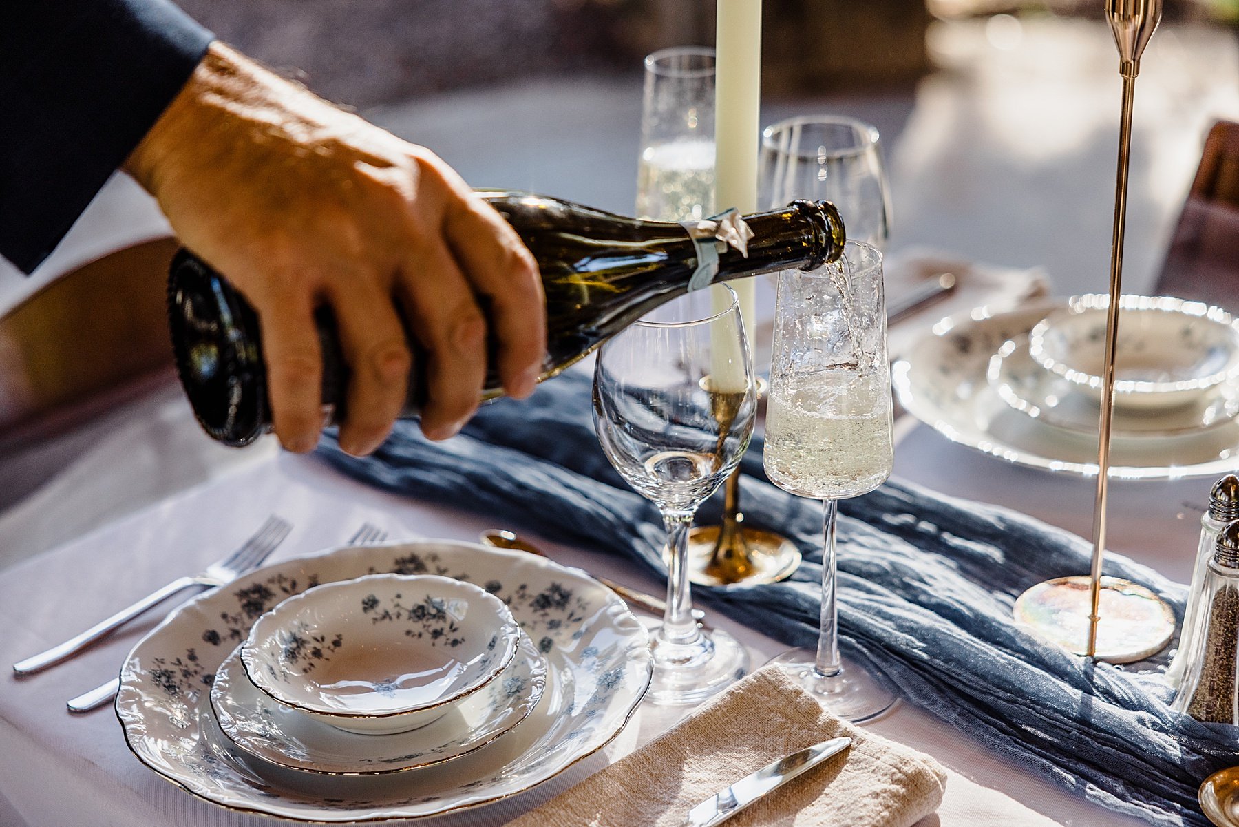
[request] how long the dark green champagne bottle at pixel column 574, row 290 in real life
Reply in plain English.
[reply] close to 29.8 cm
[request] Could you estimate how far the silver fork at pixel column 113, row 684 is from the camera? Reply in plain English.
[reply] About 89.1 cm from the camera.
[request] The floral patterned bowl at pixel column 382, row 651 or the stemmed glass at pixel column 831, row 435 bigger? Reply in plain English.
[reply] The stemmed glass wins.
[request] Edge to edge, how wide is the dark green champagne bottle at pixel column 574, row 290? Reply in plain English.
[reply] roughly 9.0 cm
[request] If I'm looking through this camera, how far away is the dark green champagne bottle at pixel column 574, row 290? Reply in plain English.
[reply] The camera is 85.5 cm from the dark green champagne bottle at pixel column 574, row 290.
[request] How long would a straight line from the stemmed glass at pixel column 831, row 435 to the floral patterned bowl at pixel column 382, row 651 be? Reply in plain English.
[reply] Looks like 22.7 cm.
